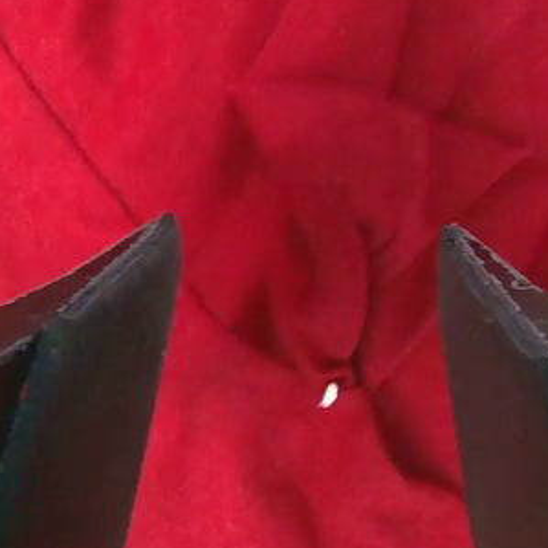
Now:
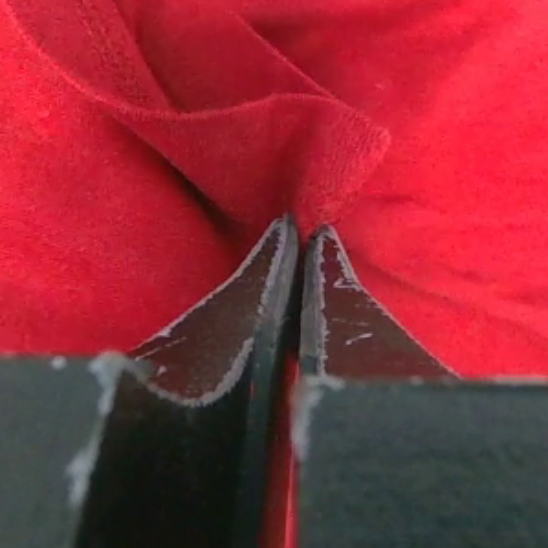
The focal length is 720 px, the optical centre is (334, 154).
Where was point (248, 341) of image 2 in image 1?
on the gripper
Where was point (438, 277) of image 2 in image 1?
out of view
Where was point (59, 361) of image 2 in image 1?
on the gripper
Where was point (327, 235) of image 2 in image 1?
on the gripper
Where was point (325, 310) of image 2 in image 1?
on the gripper
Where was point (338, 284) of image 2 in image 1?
on the gripper
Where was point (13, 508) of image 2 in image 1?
on the gripper
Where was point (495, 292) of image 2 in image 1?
out of view
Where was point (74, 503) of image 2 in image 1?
on the gripper
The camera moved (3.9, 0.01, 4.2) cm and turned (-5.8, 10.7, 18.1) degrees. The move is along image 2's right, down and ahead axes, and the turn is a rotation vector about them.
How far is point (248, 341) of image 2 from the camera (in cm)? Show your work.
Match in image 1: it moves with the camera, so can't triangulate
Depth by eye ~ 8.5 cm
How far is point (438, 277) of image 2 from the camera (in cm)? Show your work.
Match in image 1: out of view, so can't triangulate
Depth by eye ~ 20.9 cm
